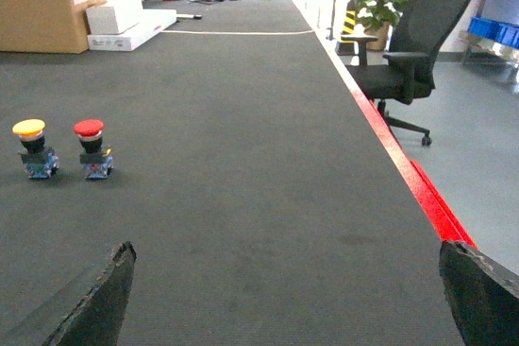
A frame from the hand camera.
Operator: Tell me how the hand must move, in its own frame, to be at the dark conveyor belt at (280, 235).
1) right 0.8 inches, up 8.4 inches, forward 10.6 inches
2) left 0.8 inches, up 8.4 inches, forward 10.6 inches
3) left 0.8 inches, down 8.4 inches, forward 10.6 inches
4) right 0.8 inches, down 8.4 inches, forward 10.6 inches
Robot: 4)
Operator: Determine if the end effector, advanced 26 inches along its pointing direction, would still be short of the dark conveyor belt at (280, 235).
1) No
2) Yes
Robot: 1)
